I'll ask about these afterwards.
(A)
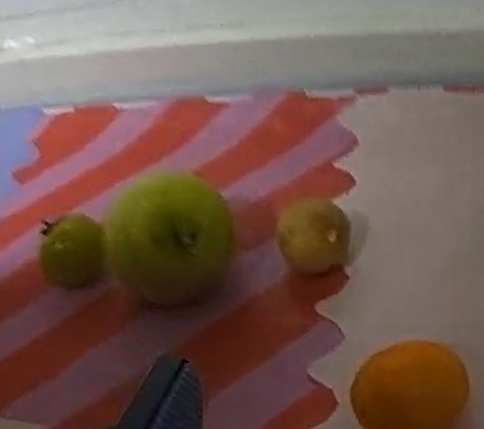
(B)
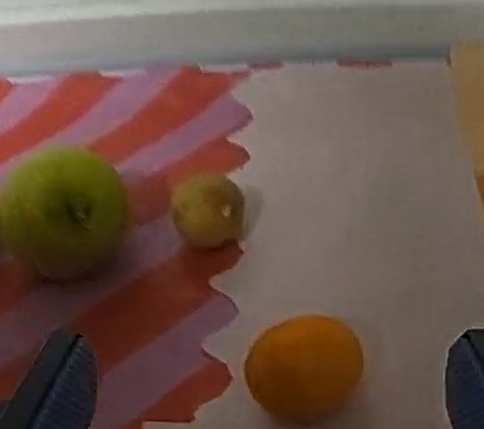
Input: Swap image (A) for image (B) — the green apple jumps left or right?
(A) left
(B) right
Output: (A)
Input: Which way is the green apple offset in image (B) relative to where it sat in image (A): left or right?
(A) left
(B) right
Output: (A)
